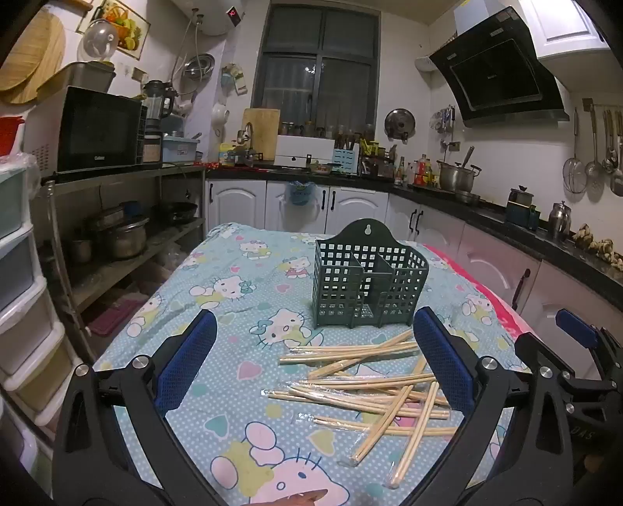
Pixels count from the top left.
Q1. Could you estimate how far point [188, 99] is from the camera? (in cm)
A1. Estimated at 141 cm.

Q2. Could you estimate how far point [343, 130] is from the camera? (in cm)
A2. Estimated at 195 cm.

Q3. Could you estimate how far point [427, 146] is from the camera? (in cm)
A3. Estimated at 192 cm.

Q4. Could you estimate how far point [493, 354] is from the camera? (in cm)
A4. Estimated at 29 cm.

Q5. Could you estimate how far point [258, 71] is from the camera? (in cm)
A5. Estimated at 175 cm.

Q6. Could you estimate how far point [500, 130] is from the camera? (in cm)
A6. Estimated at 101 cm.

